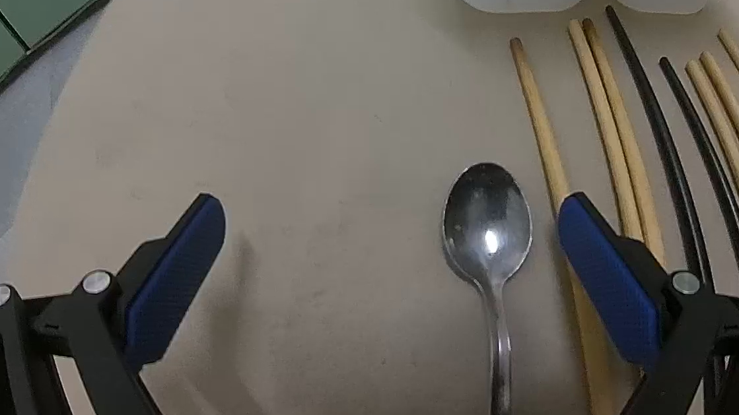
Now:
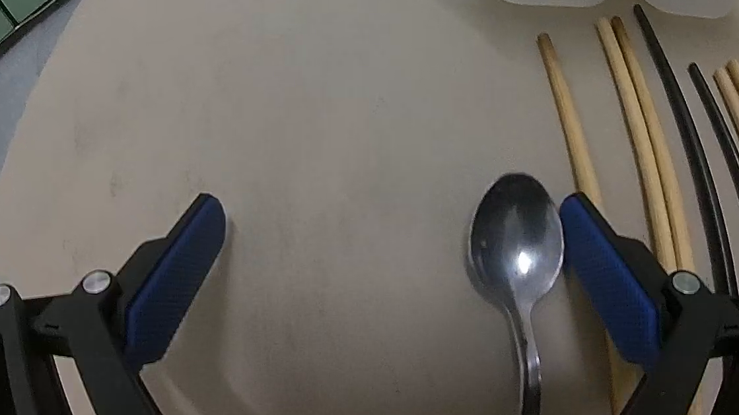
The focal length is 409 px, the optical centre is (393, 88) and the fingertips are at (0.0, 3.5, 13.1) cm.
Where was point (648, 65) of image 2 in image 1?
[619, 62]
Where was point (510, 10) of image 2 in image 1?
[486, 19]
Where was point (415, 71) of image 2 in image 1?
[399, 79]
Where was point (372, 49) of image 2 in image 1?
[361, 61]
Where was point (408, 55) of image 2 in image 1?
[393, 64]
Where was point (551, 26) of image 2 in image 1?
[523, 31]
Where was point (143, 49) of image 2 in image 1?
[156, 68]
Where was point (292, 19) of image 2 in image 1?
[290, 37]
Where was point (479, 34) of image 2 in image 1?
[457, 42]
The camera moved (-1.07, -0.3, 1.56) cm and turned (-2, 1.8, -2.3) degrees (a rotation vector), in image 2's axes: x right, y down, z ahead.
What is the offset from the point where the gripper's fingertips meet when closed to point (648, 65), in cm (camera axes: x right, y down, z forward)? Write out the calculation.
Same point in image 1: (619, 62)
Lens distortion: too large to triangulate
Depth by eye ≈ 13.8 cm
Right of the camera ≈ 10.1 cm
Down from the camera ≈ -0.9 cm
Offset = (right, down, depth) - fingertips = (10.1, -0.9, 13.8) - (0.0, 3.5, 13.1) = (10.1, -4.4, 0.7) cm
Would closing now pinch that exact spot? no
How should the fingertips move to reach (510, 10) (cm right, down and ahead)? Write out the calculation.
Same point in image 1: (486, 19)
Lens distortion: small
Without the rotation = (486, 19) rotated by (2, -1.8, 2.3) degrees = (476, 8)
Parallax in x = 476 - 510 = -34 px
Pixels from centre = 476 - 393 = 83 px
Depth = (focal length × move right - pixels from centre × move ahead) / parallax = (409 × (-1.07) - 83 × 1.56) / (-34) = (-437.63 - 129.48) / (-34) = -567.11 / (-34) = 16.7 cm
Right of the camera ≈ 5.0 cm
Down from the camera ≈ -3.3 cm
Offset = (right, down, depth) - fingertips = (5.0, -3.3, 16.7) - (0.0, 3.5, 13.1) = (5.0, -6.8, 3.6) cm
Would closing now pinch that exact spot? no
